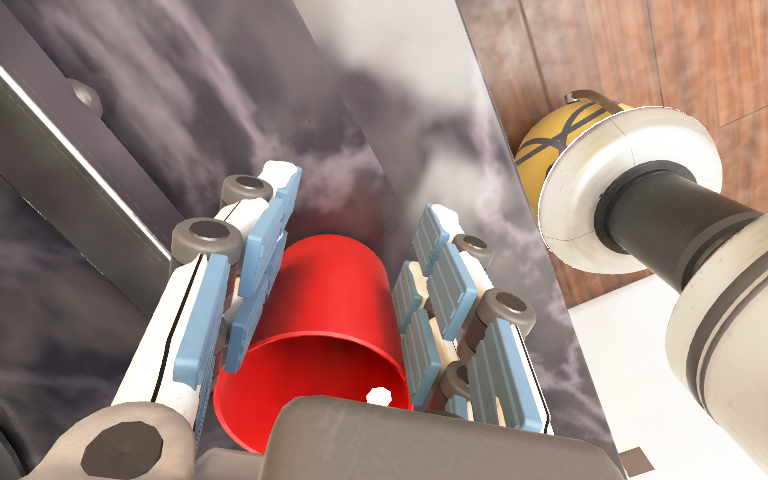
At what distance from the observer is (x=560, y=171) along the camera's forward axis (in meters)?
0.770

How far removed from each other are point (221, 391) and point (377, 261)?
91 mm

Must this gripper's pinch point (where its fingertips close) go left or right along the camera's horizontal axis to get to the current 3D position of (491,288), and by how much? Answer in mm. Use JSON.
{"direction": "right", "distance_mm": 43}

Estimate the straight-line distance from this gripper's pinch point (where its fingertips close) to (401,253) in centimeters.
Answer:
6.3

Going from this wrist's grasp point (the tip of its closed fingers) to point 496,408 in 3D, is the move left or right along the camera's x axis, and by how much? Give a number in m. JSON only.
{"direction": "right", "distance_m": 0.036}

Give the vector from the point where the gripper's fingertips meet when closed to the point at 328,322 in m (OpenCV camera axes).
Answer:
(-0.006, 0.020, -0.017)

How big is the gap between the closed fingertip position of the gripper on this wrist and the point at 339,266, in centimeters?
2.1

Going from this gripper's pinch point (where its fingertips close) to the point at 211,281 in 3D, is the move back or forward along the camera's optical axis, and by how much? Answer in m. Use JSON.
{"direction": "back", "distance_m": 0.072}

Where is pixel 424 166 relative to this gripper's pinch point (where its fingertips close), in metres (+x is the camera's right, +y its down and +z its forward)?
(0.032, -0.042, 0.038)

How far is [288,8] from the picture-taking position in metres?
0.154

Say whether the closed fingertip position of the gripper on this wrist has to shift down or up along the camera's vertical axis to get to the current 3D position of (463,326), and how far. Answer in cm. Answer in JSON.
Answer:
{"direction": "down", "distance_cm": 1.9}

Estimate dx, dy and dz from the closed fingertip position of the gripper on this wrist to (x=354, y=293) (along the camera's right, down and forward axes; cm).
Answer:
(0.2, 1.3, 0.5)

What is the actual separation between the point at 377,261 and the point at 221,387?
90mm

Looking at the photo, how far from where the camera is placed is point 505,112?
1.063 meters

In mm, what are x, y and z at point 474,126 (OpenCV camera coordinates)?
(41, -52, 180)

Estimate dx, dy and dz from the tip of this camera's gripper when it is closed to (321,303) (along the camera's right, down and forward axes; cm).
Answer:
(-0.9, 1.5, -0.7)

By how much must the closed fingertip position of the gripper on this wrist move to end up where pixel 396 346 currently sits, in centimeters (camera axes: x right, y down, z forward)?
(1.8, 3.2, -0.4)

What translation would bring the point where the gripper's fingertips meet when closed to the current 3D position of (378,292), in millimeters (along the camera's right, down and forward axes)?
(11, 15, 19)

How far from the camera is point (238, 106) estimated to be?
170 mm

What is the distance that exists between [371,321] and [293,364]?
7.4 cm
